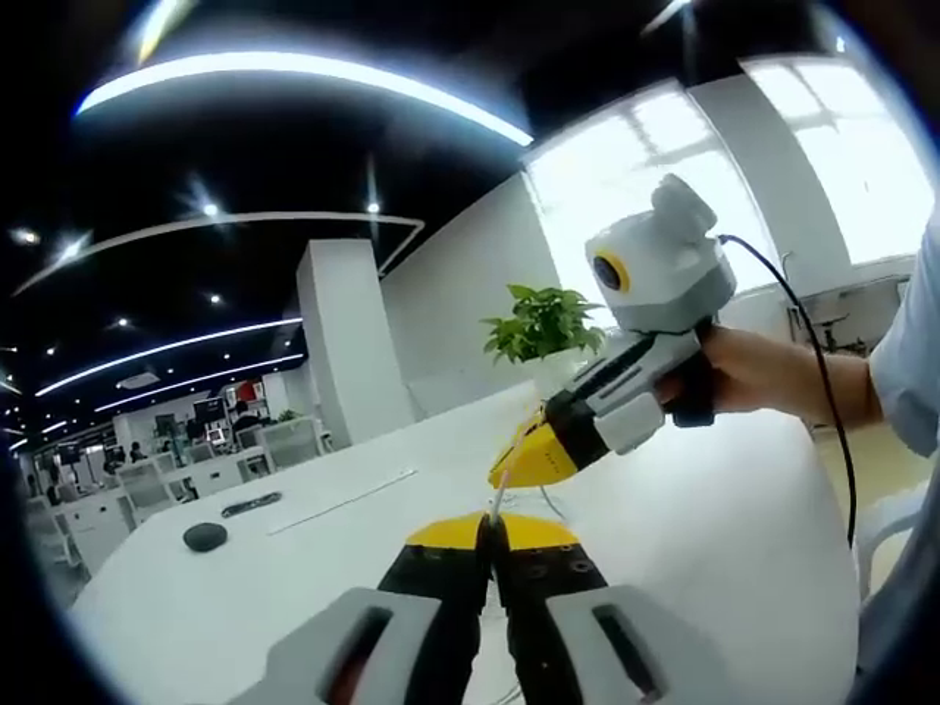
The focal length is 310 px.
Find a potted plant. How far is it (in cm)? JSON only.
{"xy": [547, 334], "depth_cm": 85.5}
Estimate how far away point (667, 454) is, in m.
0.305
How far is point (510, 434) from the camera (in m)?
0.661
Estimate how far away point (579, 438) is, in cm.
14.6
